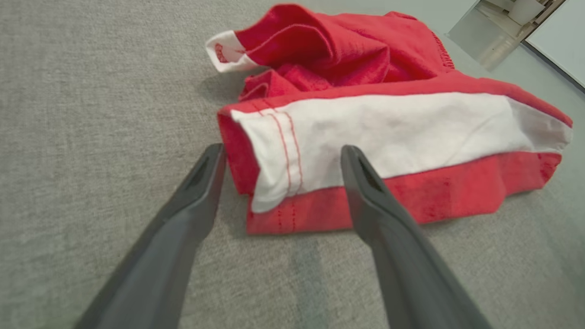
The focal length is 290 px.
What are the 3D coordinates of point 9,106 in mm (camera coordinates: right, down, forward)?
(-102, -20, 93)

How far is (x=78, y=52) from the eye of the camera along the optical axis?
12.0 centimetres

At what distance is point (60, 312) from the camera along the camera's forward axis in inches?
2.91

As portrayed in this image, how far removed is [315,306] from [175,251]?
6.3 centimetres

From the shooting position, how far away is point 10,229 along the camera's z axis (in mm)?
76

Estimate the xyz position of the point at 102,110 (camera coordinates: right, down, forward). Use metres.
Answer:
(-0.077, -0.022, 0.110)

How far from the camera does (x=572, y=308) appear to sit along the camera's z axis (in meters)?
0.202

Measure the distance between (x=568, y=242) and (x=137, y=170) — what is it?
32.3cm

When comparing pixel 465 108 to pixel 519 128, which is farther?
pixel 519 128

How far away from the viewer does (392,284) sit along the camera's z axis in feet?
0.232

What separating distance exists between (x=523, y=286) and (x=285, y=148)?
186mm

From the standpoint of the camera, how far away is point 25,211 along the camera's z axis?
0.263 feet

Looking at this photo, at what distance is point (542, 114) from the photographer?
0.666 ft

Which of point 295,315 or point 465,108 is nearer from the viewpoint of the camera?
point 295,315

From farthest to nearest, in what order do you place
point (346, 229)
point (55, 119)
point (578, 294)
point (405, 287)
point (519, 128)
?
point (578, 294) > point (519, 128) > point (346, 229) > point (55, 119) > point (405, 287)

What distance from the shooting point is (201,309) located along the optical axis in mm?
91

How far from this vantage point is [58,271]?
3.06 inches

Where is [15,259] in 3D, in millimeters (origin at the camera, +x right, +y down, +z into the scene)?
(-77, 27, 74)

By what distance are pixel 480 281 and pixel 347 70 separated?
135mm

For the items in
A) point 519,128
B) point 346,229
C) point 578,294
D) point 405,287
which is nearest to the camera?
point 405,287

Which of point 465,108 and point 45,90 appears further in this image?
point 465,108

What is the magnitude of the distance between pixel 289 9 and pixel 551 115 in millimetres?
206

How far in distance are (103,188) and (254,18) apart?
0.173 metres
